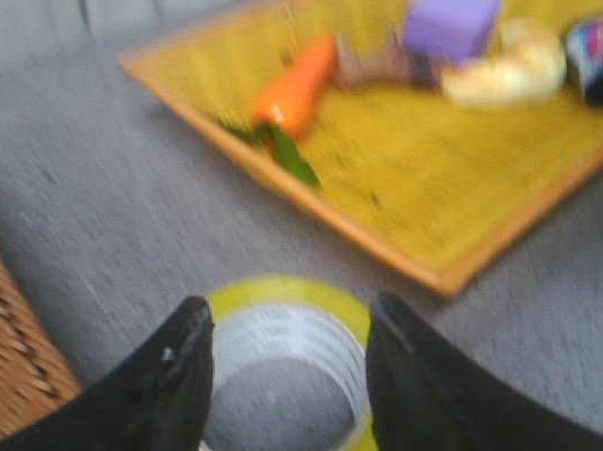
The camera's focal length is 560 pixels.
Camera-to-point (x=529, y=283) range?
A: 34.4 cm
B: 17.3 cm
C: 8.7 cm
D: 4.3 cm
A
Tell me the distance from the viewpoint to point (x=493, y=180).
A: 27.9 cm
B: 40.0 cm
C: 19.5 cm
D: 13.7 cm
B
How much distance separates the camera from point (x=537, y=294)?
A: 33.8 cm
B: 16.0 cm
A
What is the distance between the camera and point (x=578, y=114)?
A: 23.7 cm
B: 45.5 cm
B
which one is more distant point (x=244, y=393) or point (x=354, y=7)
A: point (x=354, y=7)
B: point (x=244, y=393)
A
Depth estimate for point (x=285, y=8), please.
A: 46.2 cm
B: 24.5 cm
A
